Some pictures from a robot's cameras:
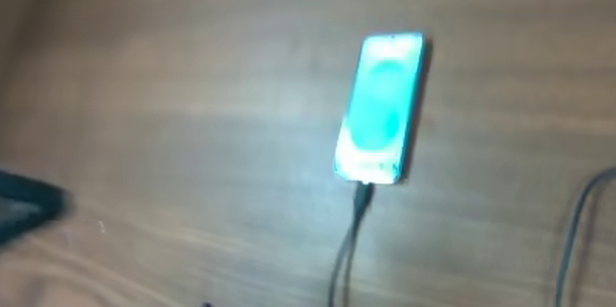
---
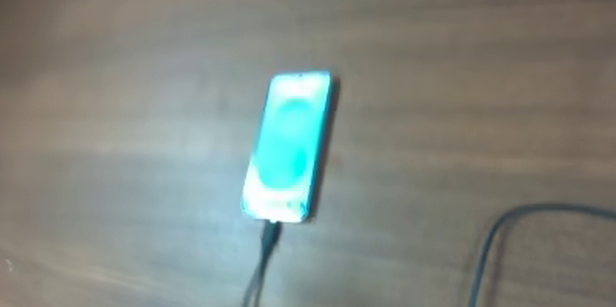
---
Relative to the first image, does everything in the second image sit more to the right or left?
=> left
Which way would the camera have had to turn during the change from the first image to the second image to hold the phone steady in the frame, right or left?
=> left
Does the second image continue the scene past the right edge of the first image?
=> yes
